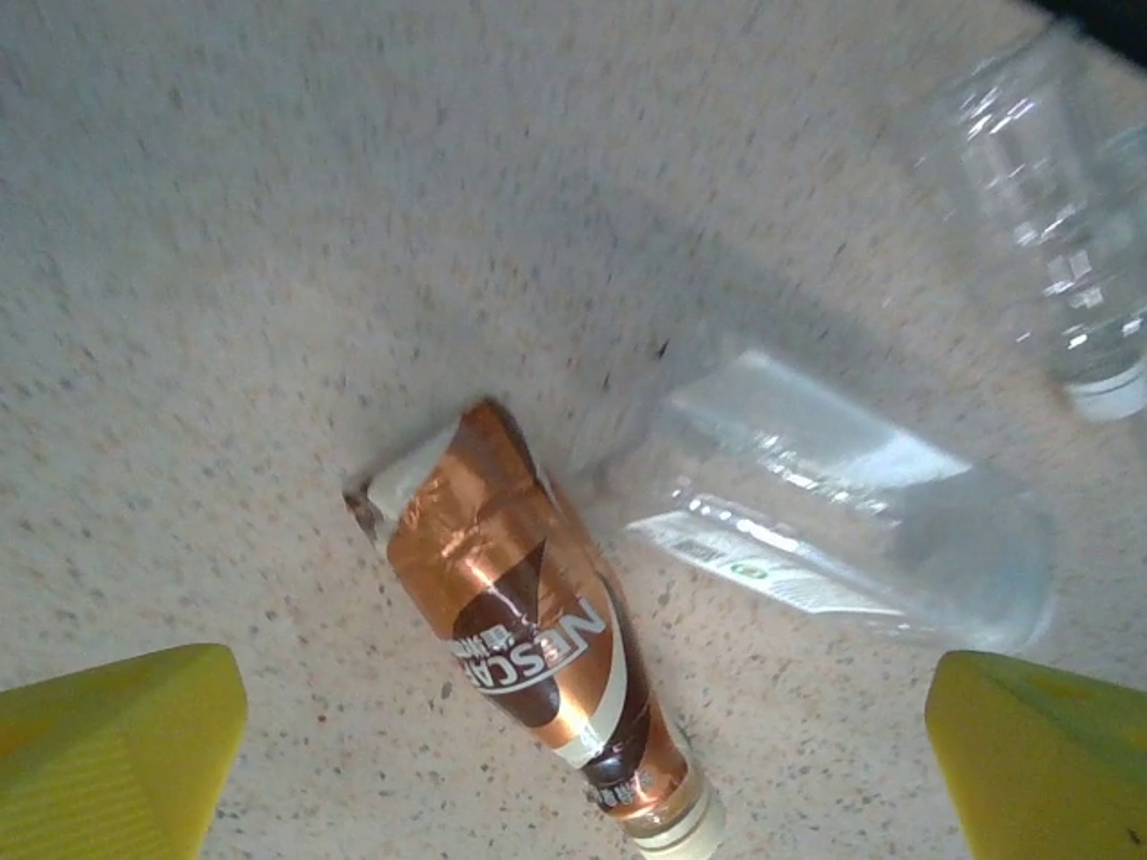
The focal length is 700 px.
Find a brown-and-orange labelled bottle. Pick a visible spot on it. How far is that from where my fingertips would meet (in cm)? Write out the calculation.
Where the fingertips would meet: pixel (582, 685), depth ≈ 9.3 cm
Brown-and-orange labelled bottle: pixel (491, 554), depth ≈ 18.9 cm
Forward = object depth - fingertip depth = 18.9 - 9.3 = 9.6 cm
Right of the fingertips ≈ -2.3 cm
Down from the fingertips ≈ 0.0 cm
Total distance = sqrt(forward^2 + right^2 + down^2) = sqrt(9.6^2 + (-2.3)^2 + 0.0^2) = 9.9 cm
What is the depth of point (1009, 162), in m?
0.259
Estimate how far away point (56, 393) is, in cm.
22.6
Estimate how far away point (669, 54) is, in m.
0.301
